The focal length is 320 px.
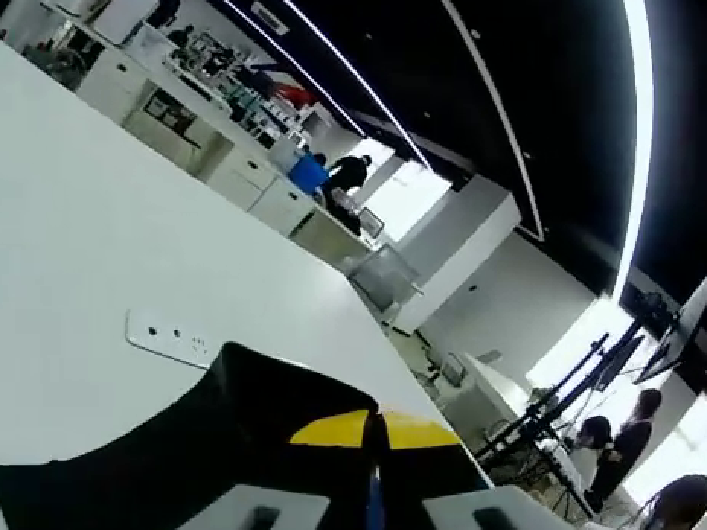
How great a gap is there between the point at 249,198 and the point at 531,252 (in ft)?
14.84

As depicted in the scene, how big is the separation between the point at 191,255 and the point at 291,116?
19.178ft

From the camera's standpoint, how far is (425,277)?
4327 mm

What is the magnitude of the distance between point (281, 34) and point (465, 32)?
441.1 cm

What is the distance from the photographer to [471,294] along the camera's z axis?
198.80 inches

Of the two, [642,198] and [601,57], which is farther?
[642,198]

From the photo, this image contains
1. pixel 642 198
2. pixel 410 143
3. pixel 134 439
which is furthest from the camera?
pixel 410 143

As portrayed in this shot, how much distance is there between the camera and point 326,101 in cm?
569.0

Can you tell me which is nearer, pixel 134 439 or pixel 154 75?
pixel 134 439

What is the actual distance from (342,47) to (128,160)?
15.588 ft

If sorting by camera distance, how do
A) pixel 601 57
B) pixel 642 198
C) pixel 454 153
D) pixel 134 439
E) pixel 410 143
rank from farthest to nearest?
pixel 410 143 > pixel 454 153 > pixel 642 198 > pixel 601 57 > pixel 134 439

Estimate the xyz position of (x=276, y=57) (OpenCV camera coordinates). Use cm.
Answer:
(-162.8, -424.5, 544.3)

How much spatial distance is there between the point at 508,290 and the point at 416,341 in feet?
5.59

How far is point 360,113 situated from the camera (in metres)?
5.76

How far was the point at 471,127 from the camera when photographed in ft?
12.04

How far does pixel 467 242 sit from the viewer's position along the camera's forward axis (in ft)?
13.90

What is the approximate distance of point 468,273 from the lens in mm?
4650

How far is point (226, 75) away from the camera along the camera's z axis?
4.56m

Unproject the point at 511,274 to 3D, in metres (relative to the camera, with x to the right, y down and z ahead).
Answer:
(2.568, 0.149, 4.805)

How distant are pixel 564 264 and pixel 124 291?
214.56 inches

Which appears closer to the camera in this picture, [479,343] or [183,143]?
[183,143]

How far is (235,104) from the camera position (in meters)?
4.71

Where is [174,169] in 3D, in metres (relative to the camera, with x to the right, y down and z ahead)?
(-0.442, -0.235, 0.677)
